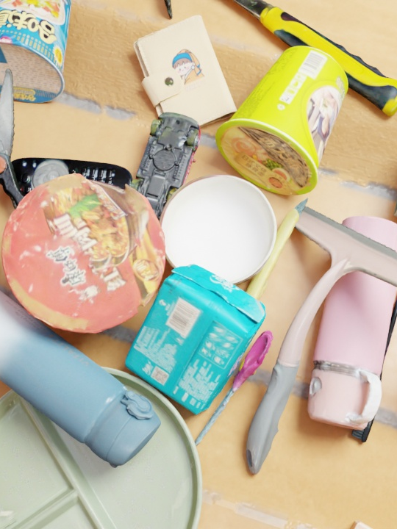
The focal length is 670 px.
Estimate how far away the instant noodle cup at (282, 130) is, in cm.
69.0
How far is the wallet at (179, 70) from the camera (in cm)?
73.1
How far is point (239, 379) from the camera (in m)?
0.628
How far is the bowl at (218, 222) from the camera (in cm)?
67.2
